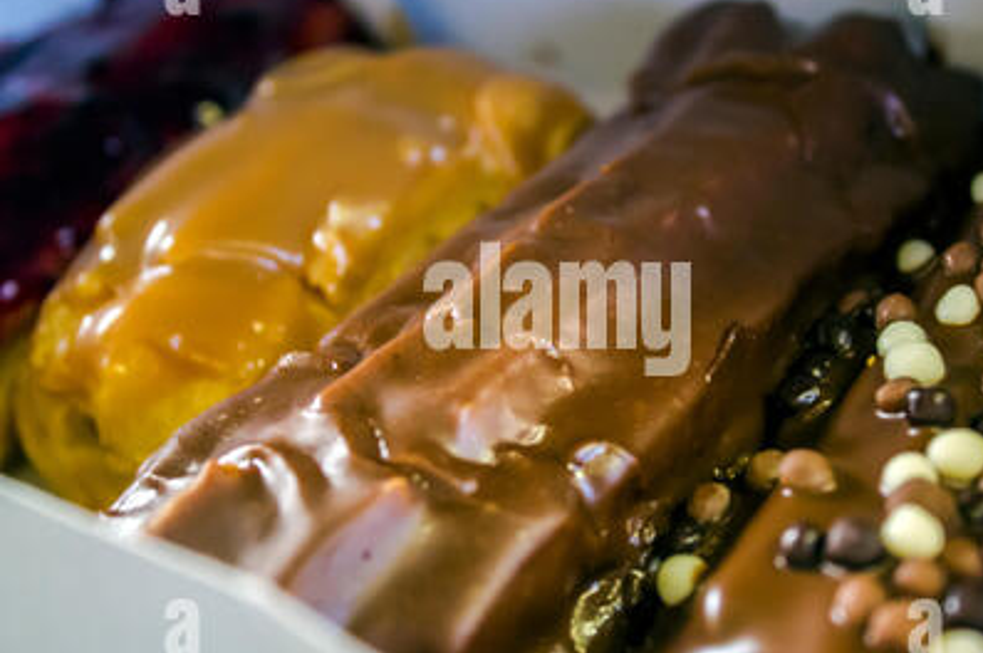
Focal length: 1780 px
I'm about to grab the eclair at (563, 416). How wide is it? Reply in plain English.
About 3.9 cm.
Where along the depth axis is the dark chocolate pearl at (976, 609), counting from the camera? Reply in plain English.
About 17.6 cm from the camera.
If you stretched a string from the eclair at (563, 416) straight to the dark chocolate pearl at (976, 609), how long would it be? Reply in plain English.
4.9 cm or so.
